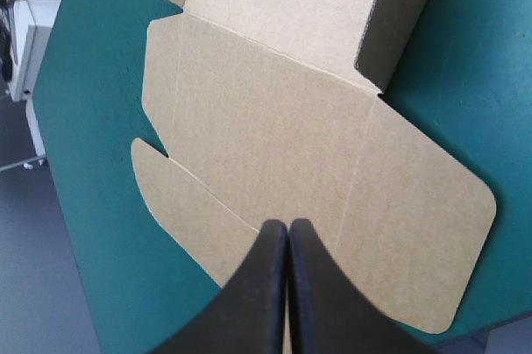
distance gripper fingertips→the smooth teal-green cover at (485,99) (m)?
about 0.198 m
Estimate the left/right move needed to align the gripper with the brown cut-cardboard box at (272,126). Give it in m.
left: 0.009 m
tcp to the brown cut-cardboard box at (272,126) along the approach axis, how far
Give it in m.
about 0.280 m
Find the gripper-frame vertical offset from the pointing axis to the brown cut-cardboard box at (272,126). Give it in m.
down: 0.062 m
